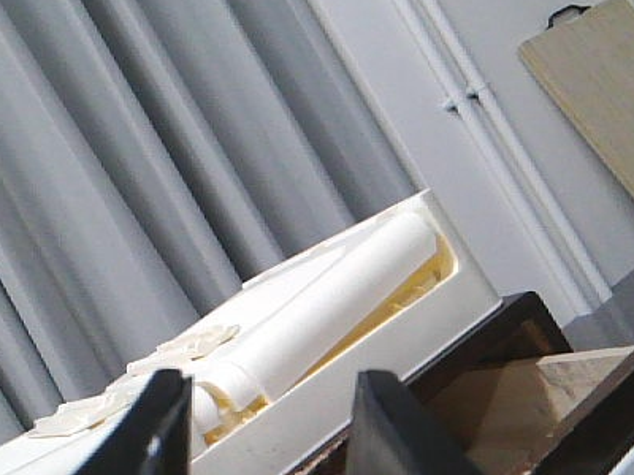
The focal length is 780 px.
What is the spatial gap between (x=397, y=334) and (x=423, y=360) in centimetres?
1.8

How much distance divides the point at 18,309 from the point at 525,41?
0.841 meters

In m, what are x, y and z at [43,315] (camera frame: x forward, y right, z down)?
(0.812, -0.287, 0.082)

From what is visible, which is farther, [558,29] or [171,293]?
[558,29]

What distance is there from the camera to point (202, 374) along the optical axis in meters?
0.363

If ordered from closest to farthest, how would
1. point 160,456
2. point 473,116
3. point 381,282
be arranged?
point 160,456
point 381,282
point 473,116

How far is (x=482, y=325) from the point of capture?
40.3 centimetres

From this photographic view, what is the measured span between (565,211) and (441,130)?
22.4 cm

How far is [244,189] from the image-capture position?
1005mm

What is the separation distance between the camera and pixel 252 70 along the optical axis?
1013 mm

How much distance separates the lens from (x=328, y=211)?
1.048m

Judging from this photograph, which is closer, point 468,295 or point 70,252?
point 468,295

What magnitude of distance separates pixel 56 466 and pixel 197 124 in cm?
71.0

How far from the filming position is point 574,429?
0.924ft

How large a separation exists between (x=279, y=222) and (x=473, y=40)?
16.33 inches

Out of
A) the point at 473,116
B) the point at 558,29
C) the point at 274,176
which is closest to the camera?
the point at 274,176

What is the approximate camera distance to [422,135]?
1112 millimetres

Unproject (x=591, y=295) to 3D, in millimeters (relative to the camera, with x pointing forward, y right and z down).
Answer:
(1155, 392, 82)

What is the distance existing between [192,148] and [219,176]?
0.049m

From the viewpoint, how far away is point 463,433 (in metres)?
0.457

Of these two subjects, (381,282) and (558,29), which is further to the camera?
(558,29)

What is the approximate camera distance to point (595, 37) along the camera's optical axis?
126.2 cm

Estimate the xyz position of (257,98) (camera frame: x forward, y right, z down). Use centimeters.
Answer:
(103.0, -7.9, -18.5)
